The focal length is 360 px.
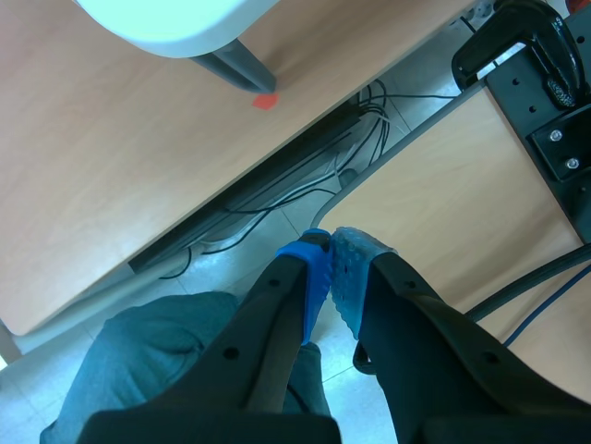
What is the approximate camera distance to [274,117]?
403mm

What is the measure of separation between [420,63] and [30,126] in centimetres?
95.7

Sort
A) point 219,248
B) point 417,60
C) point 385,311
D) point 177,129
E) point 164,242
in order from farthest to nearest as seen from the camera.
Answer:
point 219,248 > point 417,60 > point 164,242 > point 177,129 > point 385,311

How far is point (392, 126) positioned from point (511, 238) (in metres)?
0.762

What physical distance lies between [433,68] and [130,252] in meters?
0.950

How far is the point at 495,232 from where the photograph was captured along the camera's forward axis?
0.368 m

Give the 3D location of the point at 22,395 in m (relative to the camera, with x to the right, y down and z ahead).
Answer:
(-1.103, 0.662, 1.438)

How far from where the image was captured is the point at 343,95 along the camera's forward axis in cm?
38.6

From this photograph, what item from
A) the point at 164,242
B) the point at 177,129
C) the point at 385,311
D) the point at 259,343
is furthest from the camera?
the point at 164,242

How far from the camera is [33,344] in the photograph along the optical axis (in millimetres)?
564

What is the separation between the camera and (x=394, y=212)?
1.250 ft

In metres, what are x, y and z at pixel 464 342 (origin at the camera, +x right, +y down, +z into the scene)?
(0.031, 0.021, 0.068)

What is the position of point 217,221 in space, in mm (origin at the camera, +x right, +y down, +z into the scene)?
(-144, -15, 645)

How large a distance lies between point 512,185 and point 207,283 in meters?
1.067

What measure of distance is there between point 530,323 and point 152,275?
0.886m

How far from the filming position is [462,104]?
1.164 feet

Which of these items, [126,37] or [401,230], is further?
[401,230]

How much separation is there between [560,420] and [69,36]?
549 mm

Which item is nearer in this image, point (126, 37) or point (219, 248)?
point (126, 37)

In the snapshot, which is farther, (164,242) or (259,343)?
(164,242)

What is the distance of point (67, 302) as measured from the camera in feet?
1.658

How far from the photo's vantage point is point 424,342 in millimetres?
77

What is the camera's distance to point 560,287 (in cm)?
36.5
